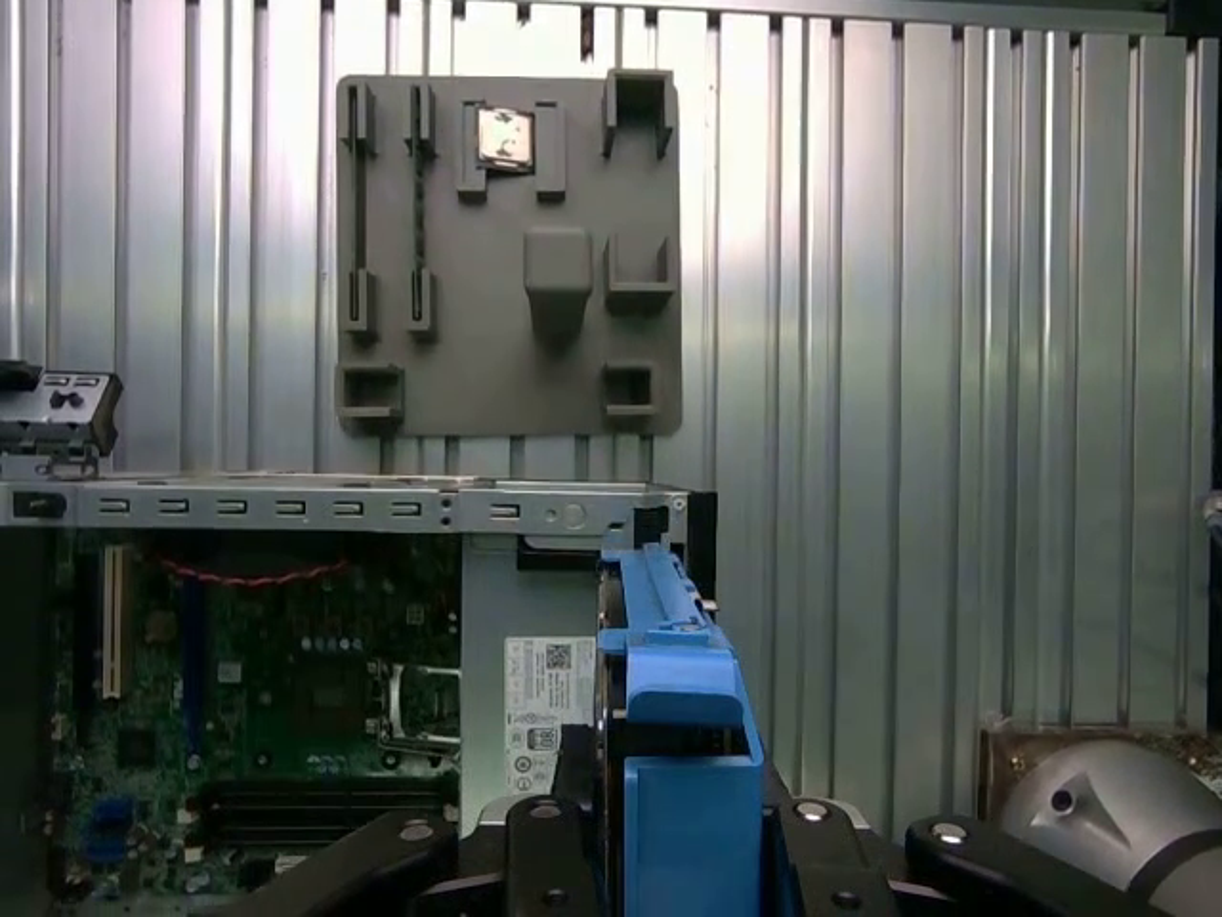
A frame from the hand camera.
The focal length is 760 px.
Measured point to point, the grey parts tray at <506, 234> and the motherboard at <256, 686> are 30.5 cm apart.
